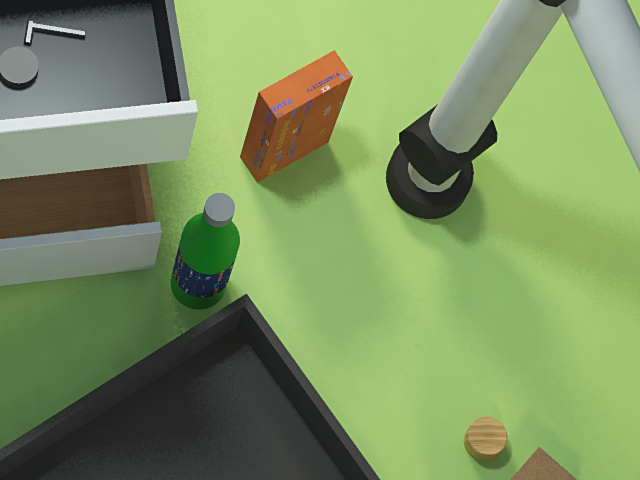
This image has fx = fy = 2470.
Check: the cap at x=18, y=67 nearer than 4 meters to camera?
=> Yes.
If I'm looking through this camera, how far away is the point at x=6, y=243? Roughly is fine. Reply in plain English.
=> The depth of the point at x=6, y=243 is 2.5 meters.
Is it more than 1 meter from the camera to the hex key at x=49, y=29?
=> Yes.
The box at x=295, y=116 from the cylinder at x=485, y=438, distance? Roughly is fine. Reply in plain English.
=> From the box at x=295, y=116 to the cylinder at x=485, y=438 it is 0.4 meters.
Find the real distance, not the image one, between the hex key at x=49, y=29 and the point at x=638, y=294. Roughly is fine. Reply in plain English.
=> The segment joining the hex key at x=49, y=29 and the point at x=638, y=294 has a length of 0.8 meters.
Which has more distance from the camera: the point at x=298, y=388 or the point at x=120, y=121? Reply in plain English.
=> Of the two, the point at x=120, y=121 and the point at x=298, y=388, the farther is the point at x=298, y=388.
